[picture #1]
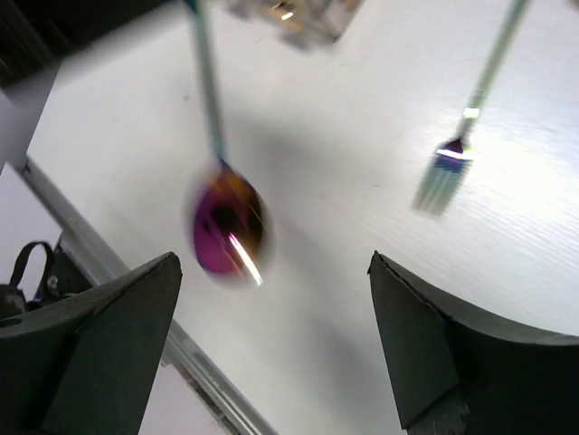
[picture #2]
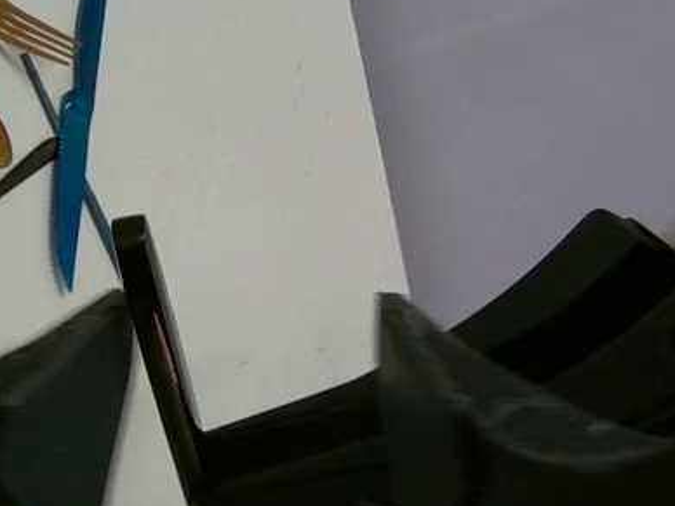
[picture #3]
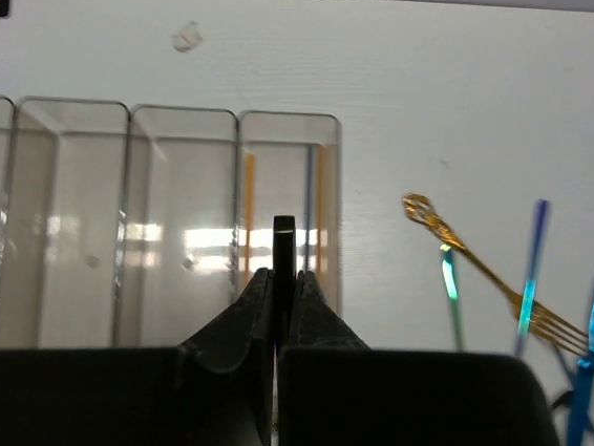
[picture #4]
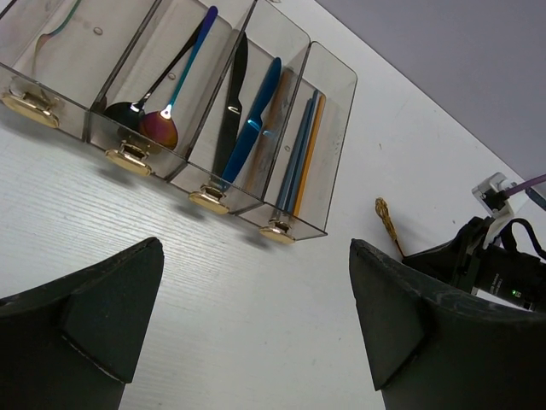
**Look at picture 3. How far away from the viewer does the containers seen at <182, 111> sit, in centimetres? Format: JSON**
{"answer_cm": 31.3}

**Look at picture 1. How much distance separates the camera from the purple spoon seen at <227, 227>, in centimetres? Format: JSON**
{"answer_cm": 16.8}

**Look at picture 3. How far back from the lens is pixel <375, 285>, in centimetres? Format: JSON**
{"answer_cm": 36.2}

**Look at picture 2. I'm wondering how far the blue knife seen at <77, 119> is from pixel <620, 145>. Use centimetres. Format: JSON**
{"answer_cm": 58.8}

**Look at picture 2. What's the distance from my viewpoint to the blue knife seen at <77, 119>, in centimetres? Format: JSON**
{"answer_cm": 38.4}

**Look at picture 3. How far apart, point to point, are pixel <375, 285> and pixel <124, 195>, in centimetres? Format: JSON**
{"answer_cm": 23.0}

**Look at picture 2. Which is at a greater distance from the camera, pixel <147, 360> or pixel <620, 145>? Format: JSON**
{"answer": "pixel <620, 145>"}

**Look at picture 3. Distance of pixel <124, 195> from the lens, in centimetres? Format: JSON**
{"answer_cm": 35.3}

